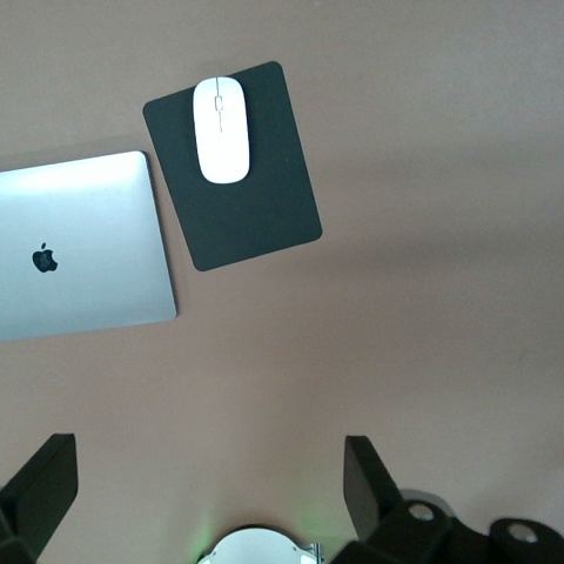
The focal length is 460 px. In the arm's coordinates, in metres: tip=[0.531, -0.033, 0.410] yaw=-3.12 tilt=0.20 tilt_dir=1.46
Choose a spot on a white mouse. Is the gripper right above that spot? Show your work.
White mouse: at (220, 120)
Going straight down, the gripper lands at: (238, 243)
Error right in the picture ~ -0.017 m
Error up in the picture ~ 0.142 m
Picture right, in the arm's axes = (cos(yaw), sin(yaw)) = (cos(-3.12), sin(-3.12)) = (-1.000, -0.022)
Picture up, in the arm's axes = (-sin(yaw), cos(yaw)) = (0.022, -1.000)
Move = error right * picture right + error up * picture up = -0.017 * (-1.000, -0.022) + 0.142 * (0.022, -1.000) = (0.020, -0.142) m
Target = tip + move = (0.531, -0.033) + (0.020, -0.142) = (0.551, -0.175) m
Length of the move = sqrt(0.020**2 + (-0.142)**2) = 0.143 m
Lined up (within 0.02 m)? 0.143 >= 0.02, so no
